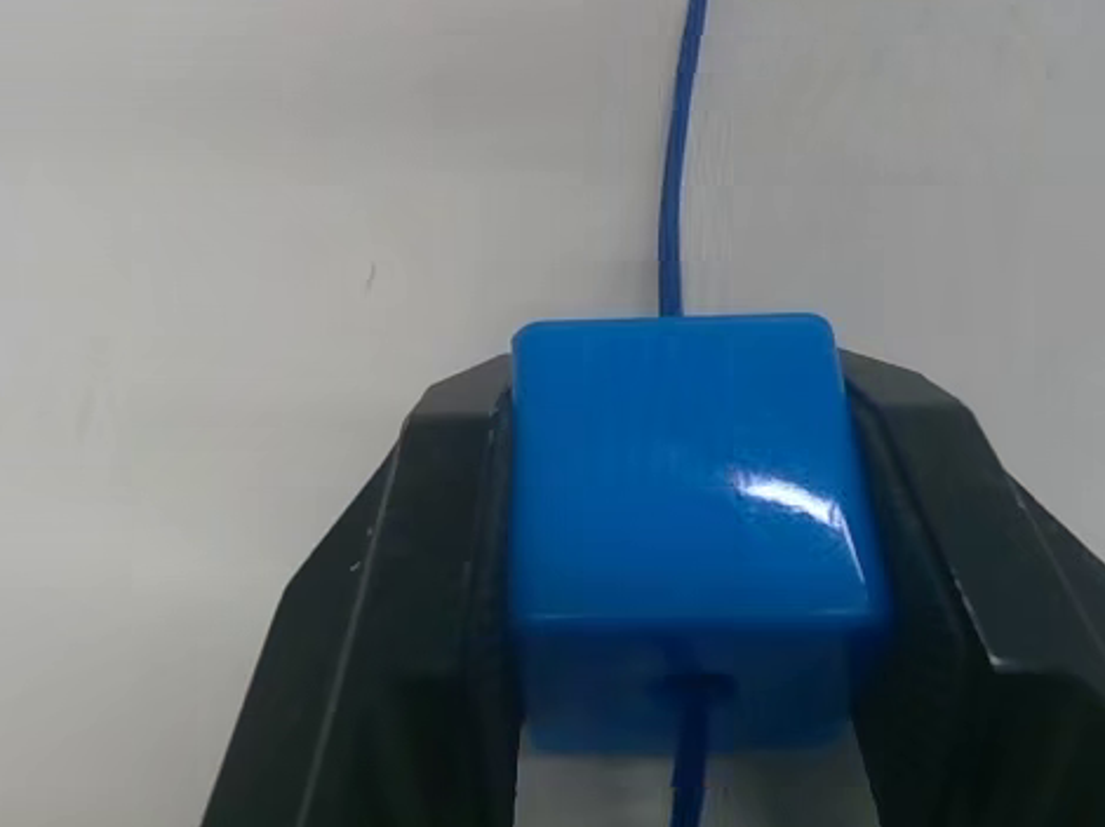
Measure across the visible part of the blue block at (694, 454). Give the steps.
True span: about 2.9 cm
Endpoints: (690, 317), (701, 676)
Span in the image = sqrt((701 - 690)^2 + (676 - 317)^2) = 359 px
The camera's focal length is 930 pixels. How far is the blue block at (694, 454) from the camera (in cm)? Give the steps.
Distance = focal length * true span / span in the image = 930 * 2.9 / 359 = 7.5 cm
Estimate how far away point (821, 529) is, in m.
0.069
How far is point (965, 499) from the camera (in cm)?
6.6
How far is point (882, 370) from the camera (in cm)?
8.3
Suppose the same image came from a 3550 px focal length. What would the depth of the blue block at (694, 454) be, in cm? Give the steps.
Distance = focal length * true span / span in the image = 3550 * 2.9 / 359 = 28.7 cm
